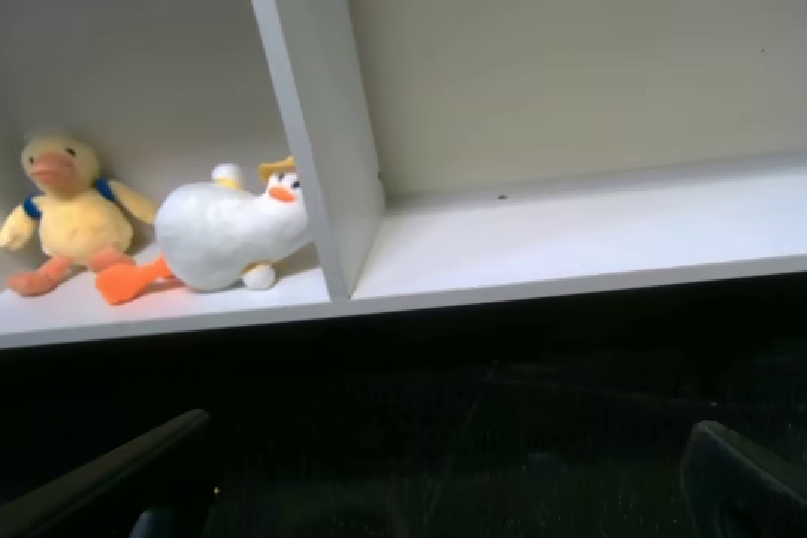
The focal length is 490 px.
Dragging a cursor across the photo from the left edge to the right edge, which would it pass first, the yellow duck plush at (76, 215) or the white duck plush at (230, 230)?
the yellow duck plush
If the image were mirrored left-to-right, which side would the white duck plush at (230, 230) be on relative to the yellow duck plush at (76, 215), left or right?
left
